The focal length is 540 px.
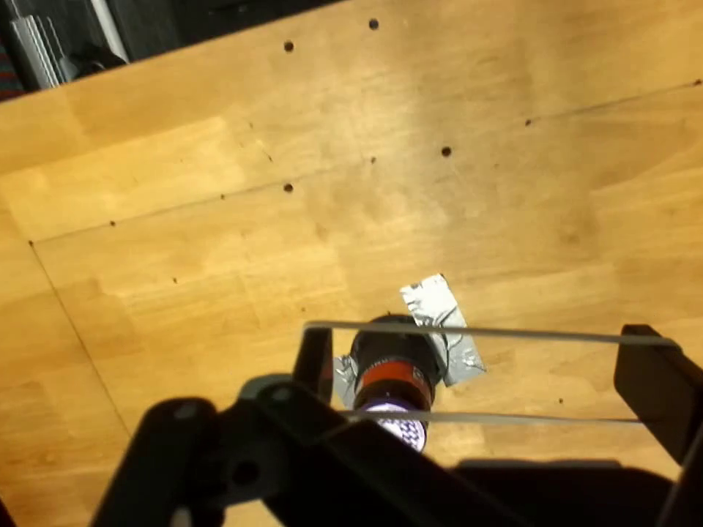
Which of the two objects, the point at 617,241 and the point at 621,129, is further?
the point at 617,241

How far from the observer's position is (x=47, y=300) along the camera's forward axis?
63.7 cm

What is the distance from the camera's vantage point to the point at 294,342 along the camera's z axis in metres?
0.607

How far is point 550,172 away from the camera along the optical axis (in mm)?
500

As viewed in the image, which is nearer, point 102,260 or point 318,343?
point 318,343

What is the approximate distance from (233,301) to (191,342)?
0.076m

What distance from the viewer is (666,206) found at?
49.5cm

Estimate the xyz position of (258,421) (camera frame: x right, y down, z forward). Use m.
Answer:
(-0.019, 0.033, 0.112)

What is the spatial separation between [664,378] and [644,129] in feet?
1.375

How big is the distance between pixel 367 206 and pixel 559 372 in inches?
10.83

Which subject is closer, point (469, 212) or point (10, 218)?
point (469, 212)

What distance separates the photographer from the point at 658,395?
0.438ft

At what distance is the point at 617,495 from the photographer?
0.283 ft

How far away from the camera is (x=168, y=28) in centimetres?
119.1

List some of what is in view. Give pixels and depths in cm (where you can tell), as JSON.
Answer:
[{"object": "cup", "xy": [395, 373], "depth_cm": 48.9}, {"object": "pale rubber band", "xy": [526, 335]}]

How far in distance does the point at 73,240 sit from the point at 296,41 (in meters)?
0.328

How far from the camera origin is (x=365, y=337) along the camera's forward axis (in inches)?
22.71

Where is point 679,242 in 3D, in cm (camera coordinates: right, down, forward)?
(31.7, -2.0, 50.5)
